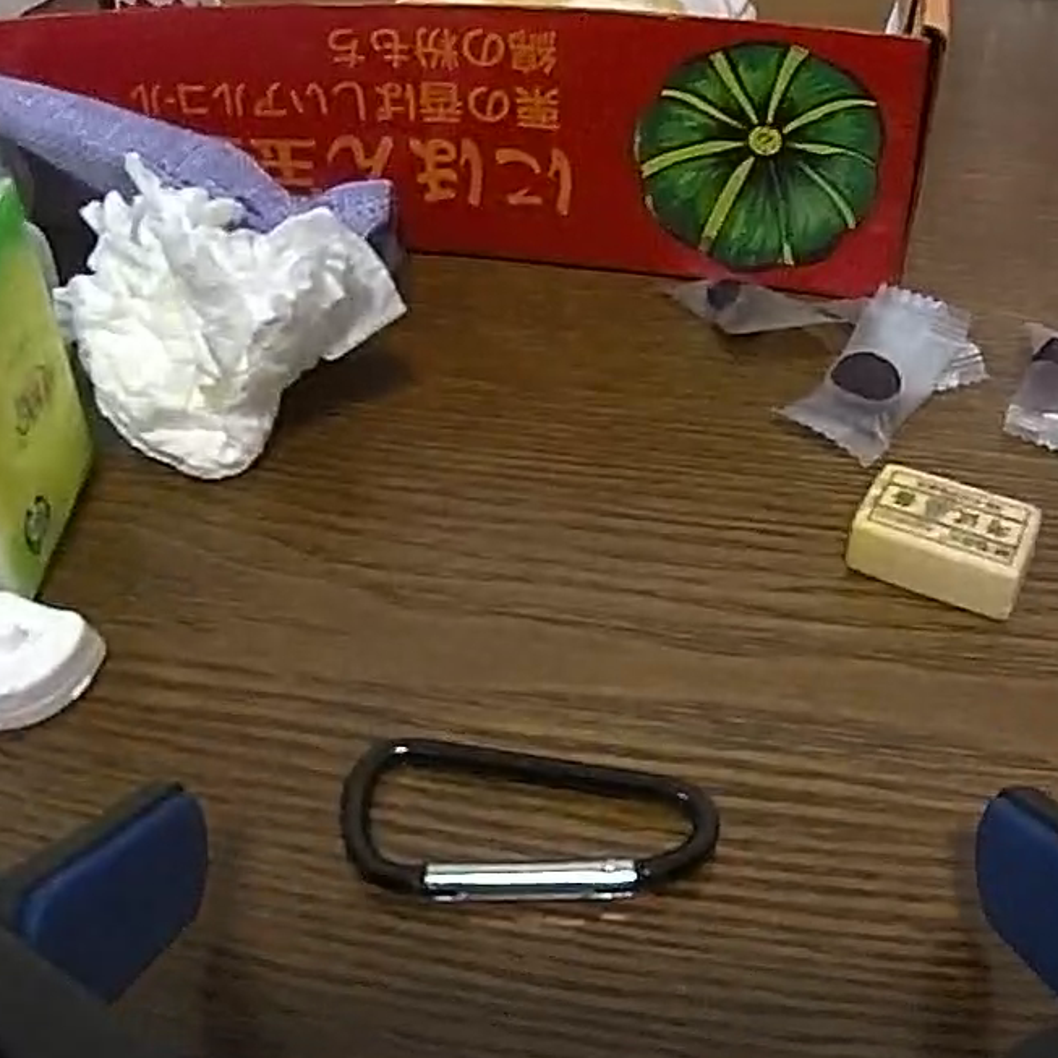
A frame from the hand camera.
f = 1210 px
[INFO] the black carabiner measured length: 5.5cm.
